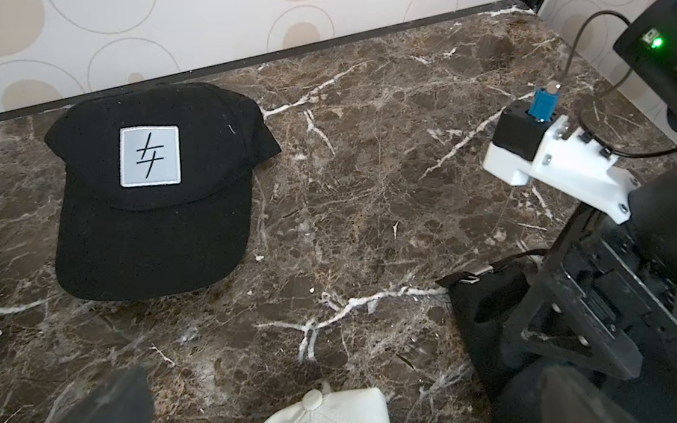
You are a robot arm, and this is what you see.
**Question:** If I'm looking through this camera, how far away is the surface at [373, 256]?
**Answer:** About 0.396m.

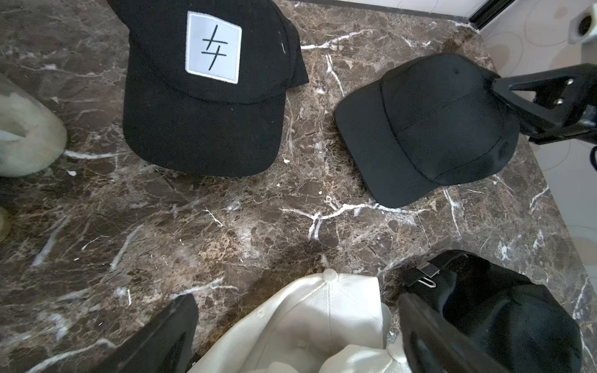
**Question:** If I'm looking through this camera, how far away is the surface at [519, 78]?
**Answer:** About 0.254m.

